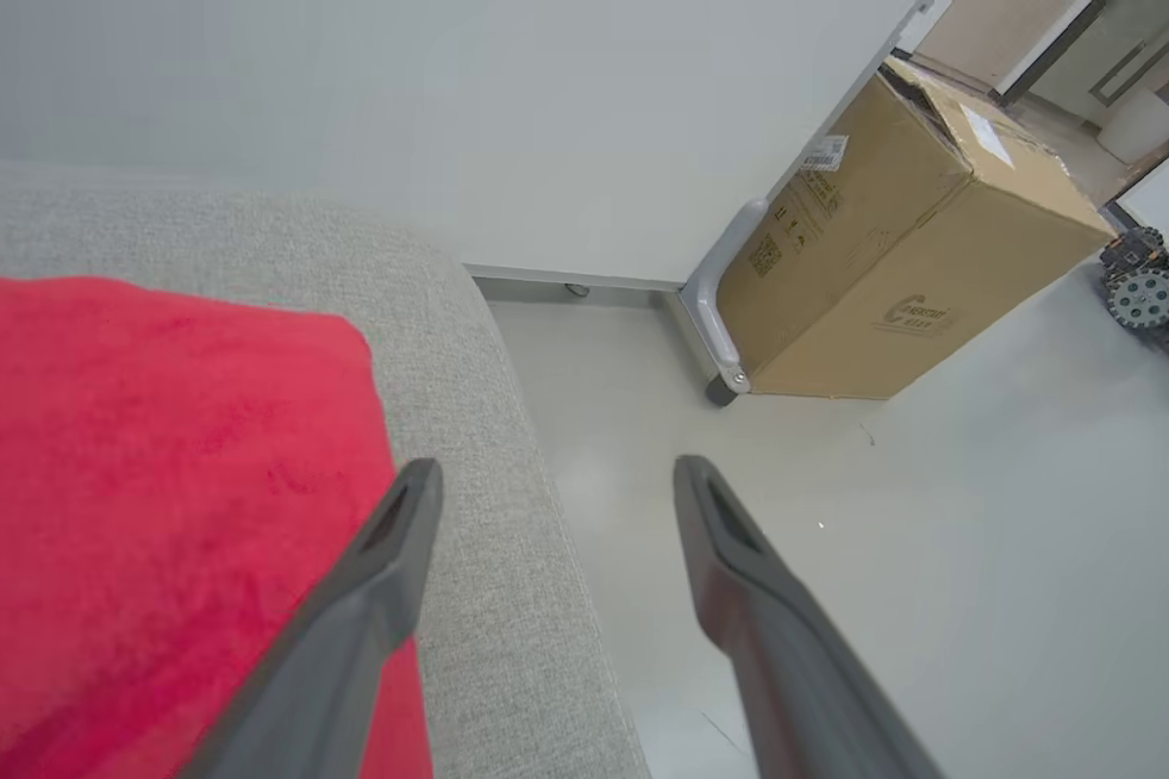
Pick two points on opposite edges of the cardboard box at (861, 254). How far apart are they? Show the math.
True size ≈ 47.2 cm
Edges: (738, 348), (1025, 131)
Apparent size = sqrt((1025 - 738)^2 + (348 - 131)^2) = 360 px
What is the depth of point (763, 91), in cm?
59.9
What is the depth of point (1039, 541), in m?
0.890
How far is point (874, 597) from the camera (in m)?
0.731
